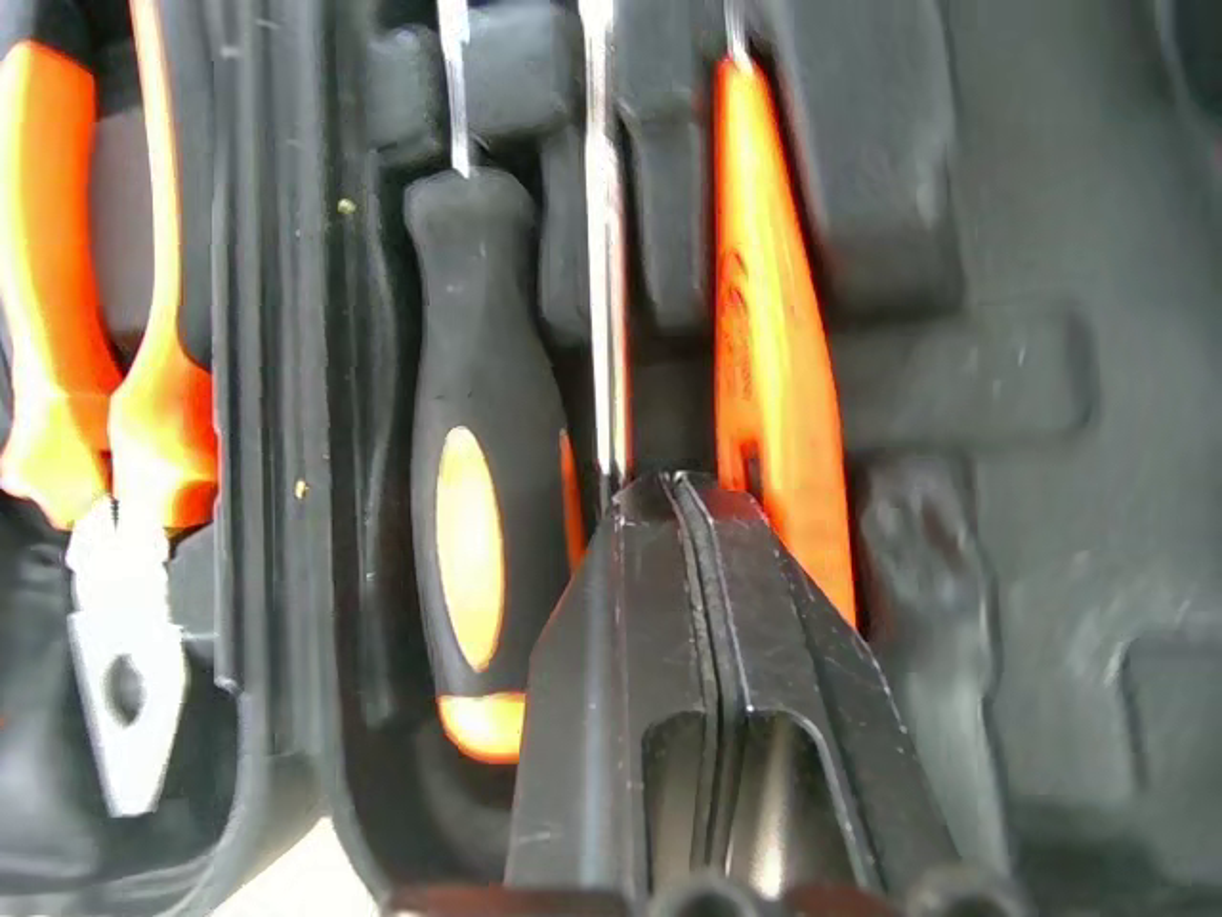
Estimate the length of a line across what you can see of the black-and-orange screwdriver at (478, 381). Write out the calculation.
Physical size ≈ 1.9 cm
Opposite edges: (417, 386), (552, 375)
Size in pixels = √((552 − 417)² + (386 − 375)²) = 135 px
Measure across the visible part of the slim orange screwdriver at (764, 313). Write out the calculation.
Physical size ≈ 1.4 cm
Opposite edges: (716, 318), (817, 309)
Size in pixels = √((817 − 716)² + (318 − 309)²) = 101 px
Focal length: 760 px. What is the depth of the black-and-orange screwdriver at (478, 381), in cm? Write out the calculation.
Distance = focal length × physical size / size in pixels = 760 × 1.9 / 135 = 10.7 cm
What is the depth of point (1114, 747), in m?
0.10
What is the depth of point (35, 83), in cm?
13.2
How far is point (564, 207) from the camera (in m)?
0.11
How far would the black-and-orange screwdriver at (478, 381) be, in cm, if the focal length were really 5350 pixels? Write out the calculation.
Distance = focal length × physical size / size in pixels = 5350 × 1.9 / 135 = 75.3 cm
